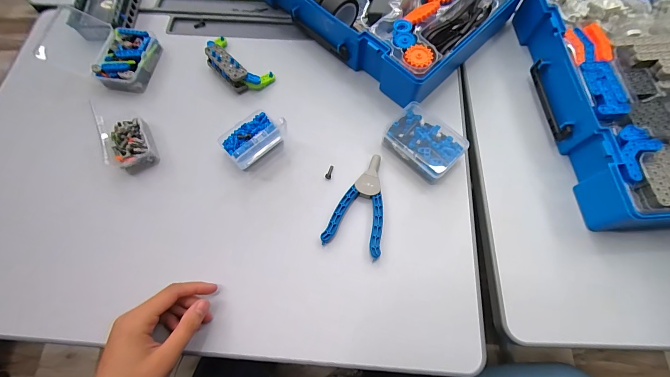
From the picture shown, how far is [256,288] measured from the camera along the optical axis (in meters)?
0.356

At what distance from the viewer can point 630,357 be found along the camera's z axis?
2.820ft

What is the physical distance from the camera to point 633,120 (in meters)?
0.378

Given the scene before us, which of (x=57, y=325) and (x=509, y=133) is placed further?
(x=57, y=325)

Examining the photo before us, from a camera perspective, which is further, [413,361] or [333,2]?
[333,2]

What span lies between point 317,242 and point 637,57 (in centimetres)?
47.7

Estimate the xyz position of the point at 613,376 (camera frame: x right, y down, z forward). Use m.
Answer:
(0.788, 0.531, 0.863)

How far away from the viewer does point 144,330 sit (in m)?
0.284

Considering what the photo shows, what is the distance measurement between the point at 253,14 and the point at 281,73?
0.146m

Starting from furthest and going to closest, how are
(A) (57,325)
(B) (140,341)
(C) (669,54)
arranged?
(A) (57,325), (C) (669,54), (B) (140,341)

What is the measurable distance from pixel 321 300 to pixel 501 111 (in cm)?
35.8

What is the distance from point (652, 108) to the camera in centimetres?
38.2

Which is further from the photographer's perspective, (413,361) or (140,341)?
(413,361)

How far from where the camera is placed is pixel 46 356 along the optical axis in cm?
88.7

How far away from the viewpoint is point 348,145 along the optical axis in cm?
42.0

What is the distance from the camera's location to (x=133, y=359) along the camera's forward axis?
270 mm

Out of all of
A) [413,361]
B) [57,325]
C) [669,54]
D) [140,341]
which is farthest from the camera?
[57,325]

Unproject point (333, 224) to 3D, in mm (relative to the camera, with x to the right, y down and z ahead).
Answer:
(-2, 43, 365)

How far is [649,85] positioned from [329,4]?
0.427 meters

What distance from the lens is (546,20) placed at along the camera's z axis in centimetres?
42.5

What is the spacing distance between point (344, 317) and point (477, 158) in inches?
10.57

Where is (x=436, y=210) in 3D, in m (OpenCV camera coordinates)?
(0.129, 0.028, 0.387)

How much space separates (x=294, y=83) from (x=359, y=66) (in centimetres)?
10.1
